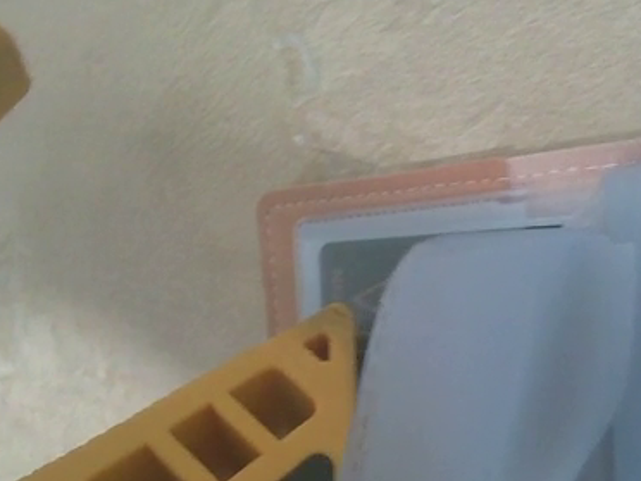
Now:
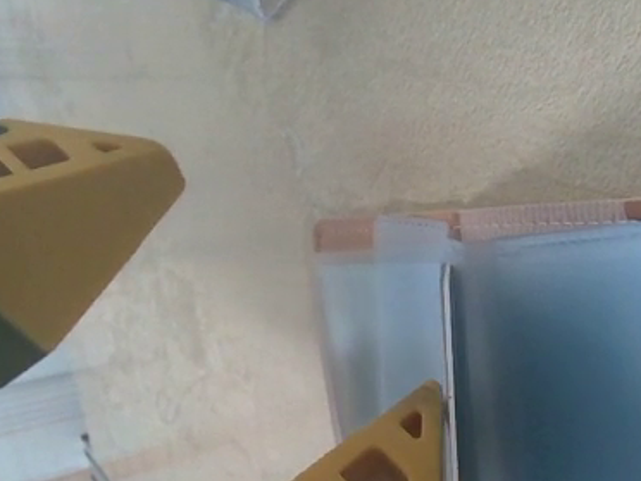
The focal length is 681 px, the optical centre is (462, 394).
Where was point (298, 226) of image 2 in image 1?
[280, 177]
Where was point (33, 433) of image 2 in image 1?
out of view
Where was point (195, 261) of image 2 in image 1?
[23, 211]
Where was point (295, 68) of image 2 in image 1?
out of view
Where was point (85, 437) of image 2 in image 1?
out of view
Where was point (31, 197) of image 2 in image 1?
out of view
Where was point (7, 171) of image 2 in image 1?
out of view
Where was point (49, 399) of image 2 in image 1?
out of view
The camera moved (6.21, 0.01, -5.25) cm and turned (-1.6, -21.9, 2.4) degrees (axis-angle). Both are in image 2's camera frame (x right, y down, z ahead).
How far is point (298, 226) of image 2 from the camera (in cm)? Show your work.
Match in image 1: (280, 177)
Lens distortion: small
Without the rotation = (280, 177) rotated by (1.6, 21.9, -2.4) degrees = (535, 165)
Shift in x = 535 - 298 = 237 px
Pixels from centre = 535 - 462 = 73 px
Depth = (focal length * move right - pixels from centre * move ahead) / shift = (681 * 6.21 - 73 * (-5.25)) / 237 = (4229.01 - (-383.25)) / 237 = 4612.26 / 237 = 19.5 cm
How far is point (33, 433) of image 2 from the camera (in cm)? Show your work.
Match in image 1: out of view, so can't triangulate
Depth: about 70.2 cm
